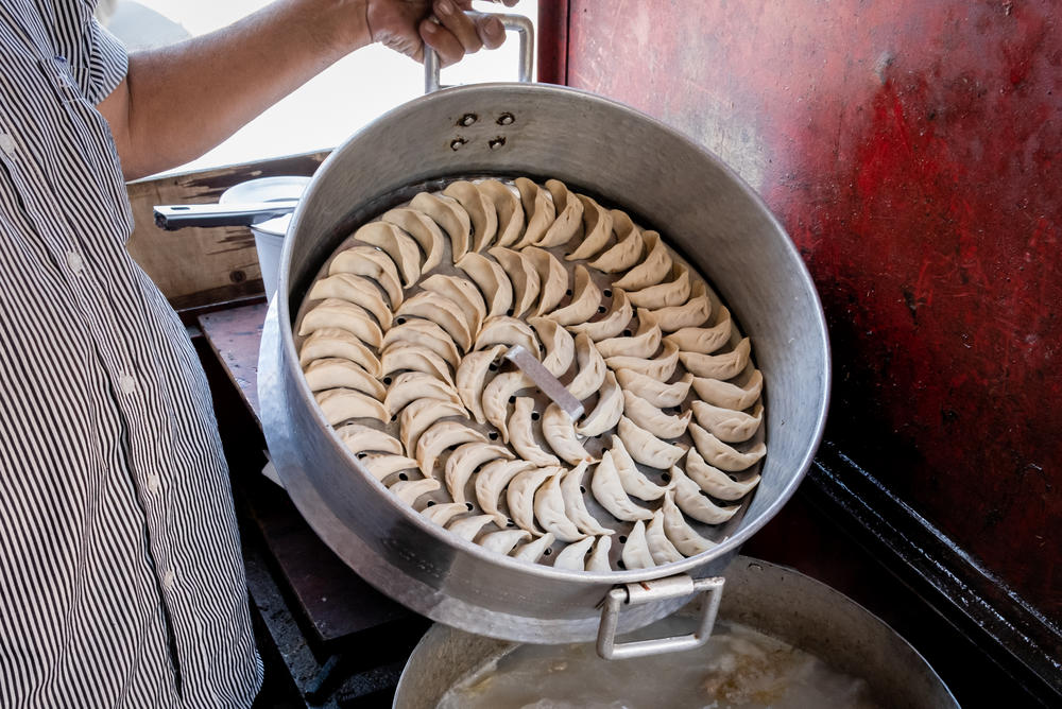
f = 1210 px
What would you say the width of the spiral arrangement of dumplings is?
405 mm.
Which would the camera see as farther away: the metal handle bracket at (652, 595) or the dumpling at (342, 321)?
The dumpling.
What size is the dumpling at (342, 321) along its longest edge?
64 mm.
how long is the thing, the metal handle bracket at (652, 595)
91 mm.
